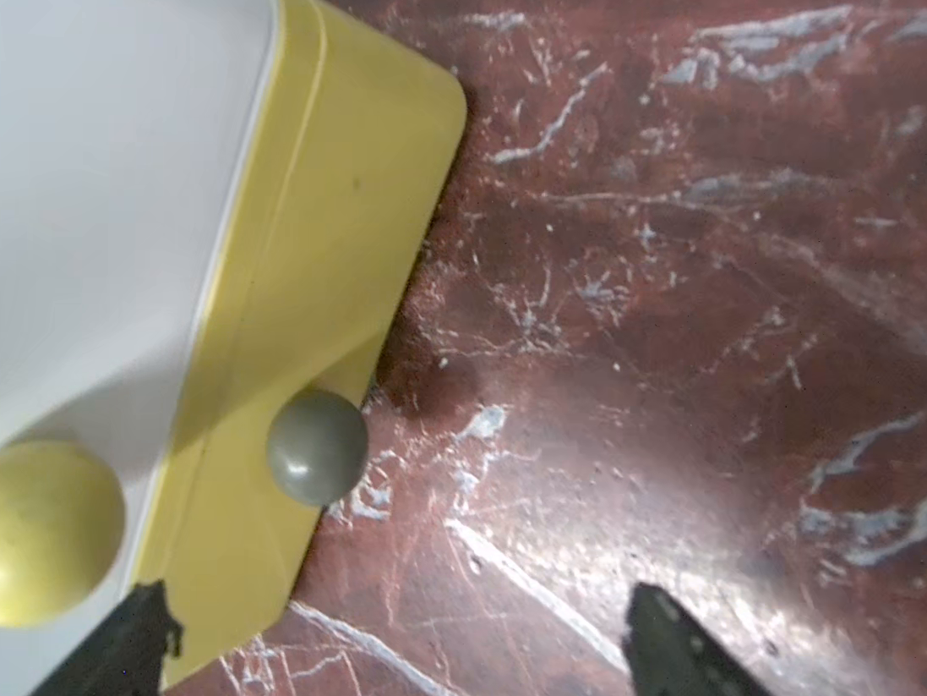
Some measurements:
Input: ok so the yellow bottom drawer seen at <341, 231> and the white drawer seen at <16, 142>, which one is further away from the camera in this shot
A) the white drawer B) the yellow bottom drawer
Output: B)
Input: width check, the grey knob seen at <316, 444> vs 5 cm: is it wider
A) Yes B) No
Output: B)
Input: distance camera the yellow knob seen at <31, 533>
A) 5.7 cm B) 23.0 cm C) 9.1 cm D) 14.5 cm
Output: C)
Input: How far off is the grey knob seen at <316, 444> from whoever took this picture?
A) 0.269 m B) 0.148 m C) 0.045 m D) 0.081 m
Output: B)
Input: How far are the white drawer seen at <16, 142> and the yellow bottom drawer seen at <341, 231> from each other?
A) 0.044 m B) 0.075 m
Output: B)
